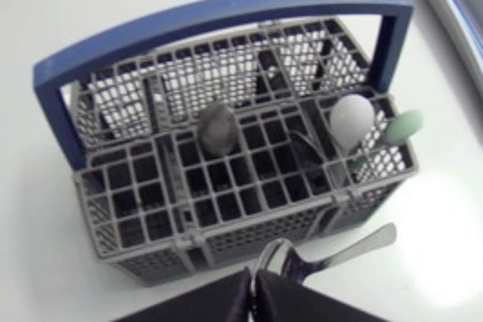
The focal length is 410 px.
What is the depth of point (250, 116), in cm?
27.2
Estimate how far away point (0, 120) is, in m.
0.41
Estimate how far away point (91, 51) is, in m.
0.18
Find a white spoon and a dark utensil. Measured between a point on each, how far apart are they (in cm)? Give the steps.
White spoon: at (353, 116), depth ≈ 24.5 cm
Dark utensil: at (219, 129), depth ≈ 25.1 cm
Offset in the image plane ≈ 8.2 cm
Depth offset = 25.1 − 24.5 = 0.6 cm
Straight-line distance = √(offset in the image plane² + depth offset²) = √(8.2² + 0.6²) = 8.2 cm
